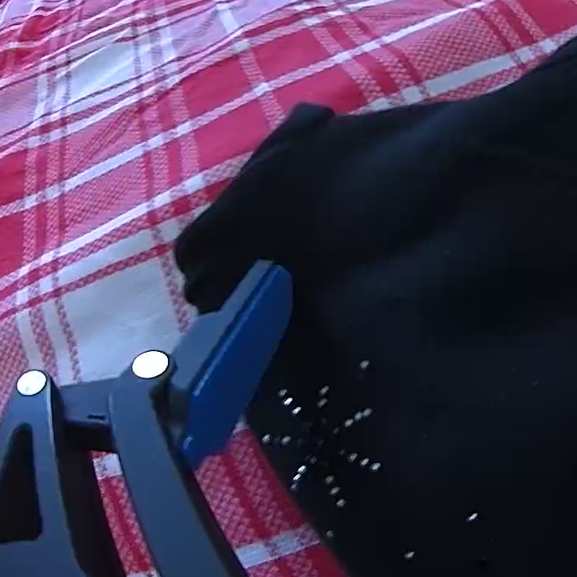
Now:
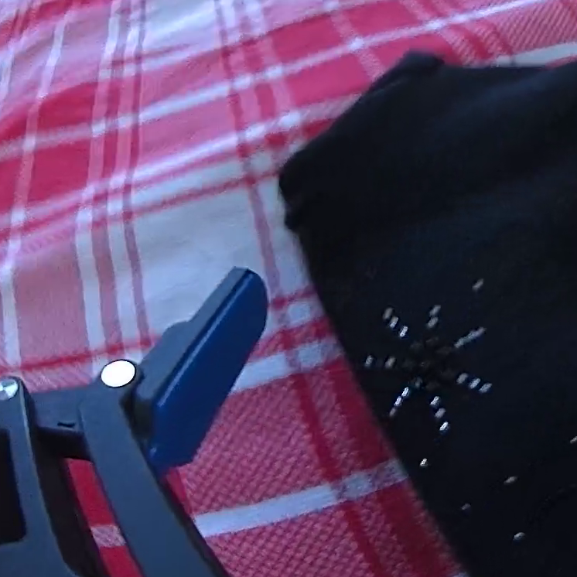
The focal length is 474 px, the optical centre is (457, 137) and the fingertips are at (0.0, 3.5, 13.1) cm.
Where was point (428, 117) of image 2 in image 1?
[316, 180]
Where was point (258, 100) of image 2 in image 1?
[168, 161]
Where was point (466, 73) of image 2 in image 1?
[359, 122]
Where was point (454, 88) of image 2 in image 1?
[343, 143]
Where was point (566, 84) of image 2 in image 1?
[470, 123]
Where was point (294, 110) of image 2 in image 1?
[199, 171]
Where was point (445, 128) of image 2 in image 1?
[336, 192]
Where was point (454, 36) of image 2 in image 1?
[359, 69]
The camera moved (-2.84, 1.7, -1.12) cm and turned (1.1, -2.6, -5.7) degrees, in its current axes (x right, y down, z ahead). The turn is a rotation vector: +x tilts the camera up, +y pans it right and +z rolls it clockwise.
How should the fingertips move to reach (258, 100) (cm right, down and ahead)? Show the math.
Match in image 1: (168, 161)
Lens distortion: too large to triangulate
Estimated depth ≈ 18.7 cm
Right of the camera ≈ -8.4 cm
Down from the camera ≈ -1.5 cm
From the fingertips = (right, down, depth) - fingertips = (-8.4, -1.5, 18.7) - (0.0, 3.5, 13.1) = (-8.4, -5.0, 5.6) cm
Between the fingers? no
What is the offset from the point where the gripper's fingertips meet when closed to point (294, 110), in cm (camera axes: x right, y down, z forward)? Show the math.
Match in image 1: (199, 171)
Lens distortion: too large to triangulate
Estimated depth ≈ 18.2 cm
Right of the camera ≈ -6.5 cm
Down from the camera ≈ -1.1 cm
From the fingertips = (right, down, depth) - fingertips = (-6.5, -1.1, 18.2) - (0.0, 3.5, 13.1) = (-6.5, -4.6, 5.1) cm
Between the fingers? no
